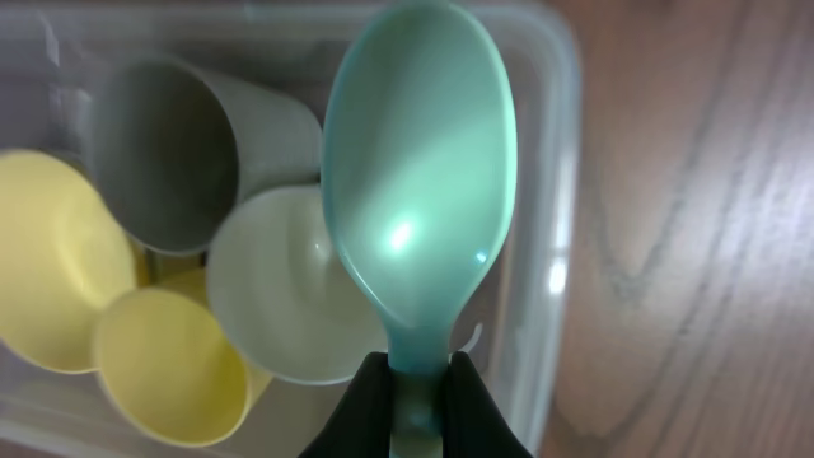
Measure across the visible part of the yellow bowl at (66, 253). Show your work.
True size ≈ 11.1 cm
Opposite edges: (68, 166), (68, 372)
Size in pixels = 372 - 166 = 206 px
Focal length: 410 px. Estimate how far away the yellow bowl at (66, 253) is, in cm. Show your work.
Distance = focal length * true size / size in pixels = 410 * 11.1 / 206 = 22.1 cm
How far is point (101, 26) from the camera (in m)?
0.249
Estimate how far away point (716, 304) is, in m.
0.199
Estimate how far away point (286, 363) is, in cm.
15.5
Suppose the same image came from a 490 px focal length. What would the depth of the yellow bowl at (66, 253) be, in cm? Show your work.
Distance = focal length * true size / size in pixels = 490 * 11.1 / 206 = 26.4 cm
